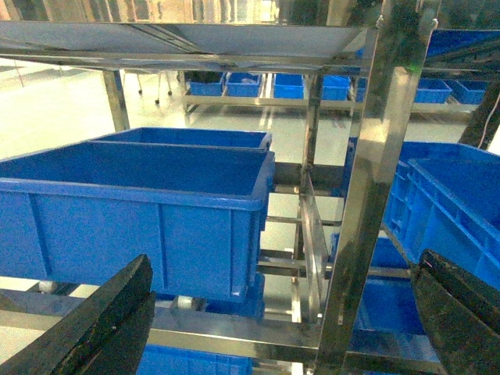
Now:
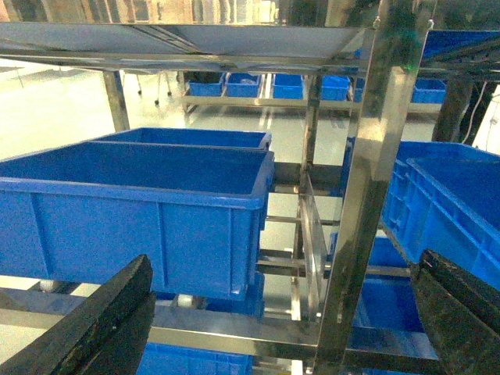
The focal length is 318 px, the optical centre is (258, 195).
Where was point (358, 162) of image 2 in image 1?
[360, 162]
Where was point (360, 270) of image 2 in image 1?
[362, 271]
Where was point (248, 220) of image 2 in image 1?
[249, 221]
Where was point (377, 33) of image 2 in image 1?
[380, 33]
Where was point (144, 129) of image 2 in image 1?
[145, 128]
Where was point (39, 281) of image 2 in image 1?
[38, 282]
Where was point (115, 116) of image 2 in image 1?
[115, 116]
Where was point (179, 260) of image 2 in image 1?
[179, 261]
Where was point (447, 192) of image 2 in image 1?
[449, 193]
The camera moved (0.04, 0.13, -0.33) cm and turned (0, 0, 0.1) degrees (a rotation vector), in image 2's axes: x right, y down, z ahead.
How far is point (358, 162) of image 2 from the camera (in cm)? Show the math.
In image 1: (360, 162)
Lens distortion: small
Without the rotation = (360, 162) rotated by (0, 0, -0.1) degrees = (360, 162)
Parallax in x = 360 - 358 = 2 px, too small to triangulate
Estimated depth ≈ 28.2 cm
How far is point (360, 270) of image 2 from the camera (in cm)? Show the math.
In image 1: (362, 271)
Lens distortion: small
Without the rotation = (362, 271) rotated by (0, 0, -0.1) degrees = (362, 271)
Parallax in x = 362 - 360 = 2 px, too small to triangulate
Estimated depth ≈ 34.6 cm
